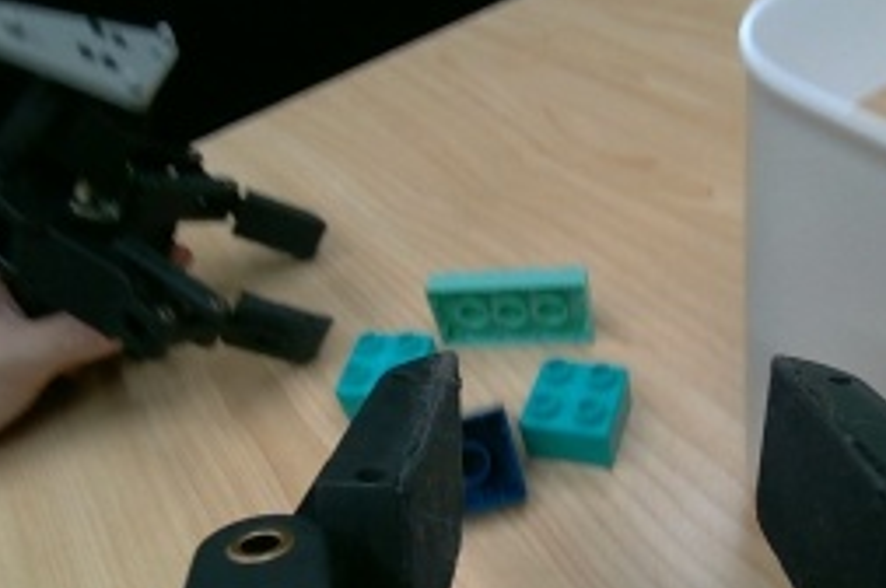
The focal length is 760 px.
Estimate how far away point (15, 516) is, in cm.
29.6
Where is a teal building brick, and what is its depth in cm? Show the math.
Pixel: (576, 411)
Opposite edges: (526, 402), (626, 418)
Size in pixels = √((626 − 526)² + (418 − 402)²) = 101 px
Physical size ≈ 3.5 cm
Distance from the camera = focal length × physical size ÷ size in pixels = 760 × 3.5 ÷ 101 = 26.3 cm
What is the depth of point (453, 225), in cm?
38.1
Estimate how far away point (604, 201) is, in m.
0.38
